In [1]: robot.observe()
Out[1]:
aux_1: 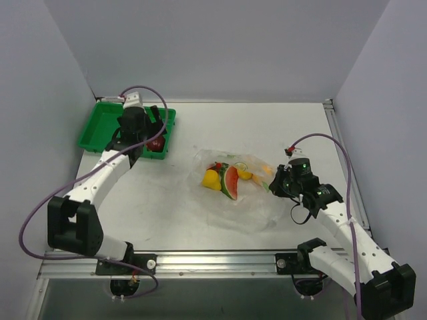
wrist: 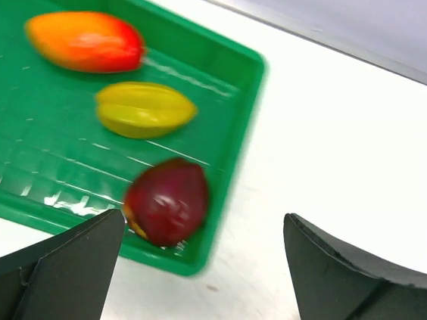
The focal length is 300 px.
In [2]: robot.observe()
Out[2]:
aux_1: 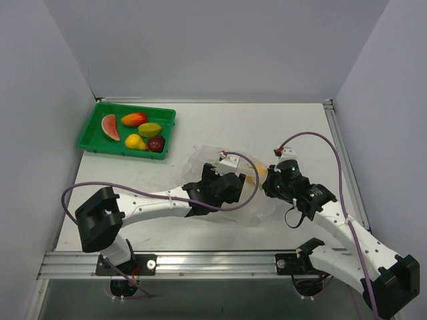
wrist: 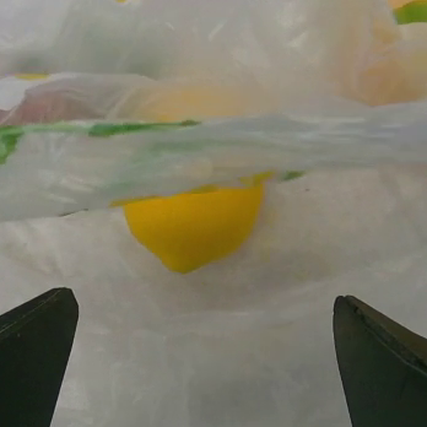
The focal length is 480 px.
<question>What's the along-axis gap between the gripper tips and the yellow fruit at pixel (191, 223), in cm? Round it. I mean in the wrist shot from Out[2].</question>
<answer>Around 7cm.</answer>
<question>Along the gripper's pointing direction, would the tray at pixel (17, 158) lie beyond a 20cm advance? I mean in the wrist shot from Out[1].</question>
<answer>No.</answer>
